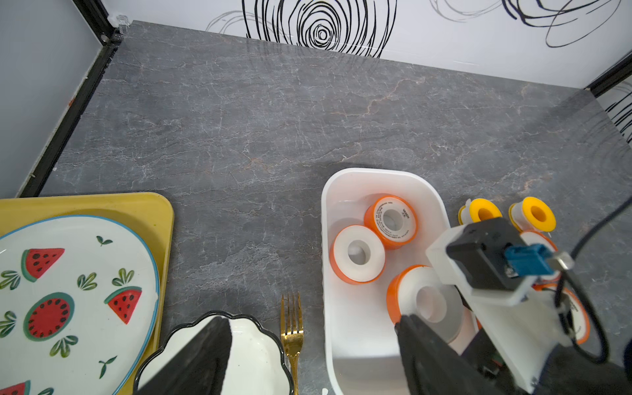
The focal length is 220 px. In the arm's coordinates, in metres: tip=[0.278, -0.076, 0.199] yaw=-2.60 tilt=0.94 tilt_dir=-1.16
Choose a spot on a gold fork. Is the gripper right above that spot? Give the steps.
Gold fork: pixel (293, 325)
Going straight down, the gripper lands at: (288, 319)
Gap right in the image ≈ 0.007 m
Gap up in the image ≈ -0.006 m
Image right, in the arm's axes = (cos(yaw), sin(yaw)) = (cos(-2.60), sin(-2.60)) = (-0.857, -0.516)
Image up, in the arm's axes = (-sin(yaw), cos(yaw)) = (0.516, -0.857)
Move = gap right × image right + gap up × image up = 0.007 × (-0.857, -0.516) + (-0.006) × (0.516, -0.857) = (-0.009, 0.002) m
New position = tip + move = (0.278, -0.076) + (-0.009, 0.002) = (0.269, -0.074) m
Distance to move = √((-0.009)² + 0.002²) = 0.009 m
Lined up (within 0.02 m)? 0.009 < 0.02, so yes
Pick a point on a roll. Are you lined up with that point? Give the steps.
Roll: pixel (356, 252)
Going straight down, the gripper lands at: (288, 319)
Gap right in the image ≈ 0.089 m
Gap up in the image ≈ 0.075 m
Image right, in the arm's axes = (cos(yaw), sin(yaw)) = (cos(-2.60), sin(-2.60)) = (-0.857, -0.516)
Image up, in the arm's axes = (-sin(yaw), cos(yaw)) = (0.516, -0.857)
Move = gap right × image right + gap up × image up = 0.089 × (-0.857, -0.516) + 0.075 × (0.516, -0.857) = (-0.038, -0.110) m
New position = tip + move = (0.278, -0.076) + (-0.038, -0.110) = (0.240, -0.186) m
Distance to move = √((-0.038)² + (-0.110)²) = 0.116 m
Lined up (within 0.02 m)? 0.116 ≥ 0.02, so no
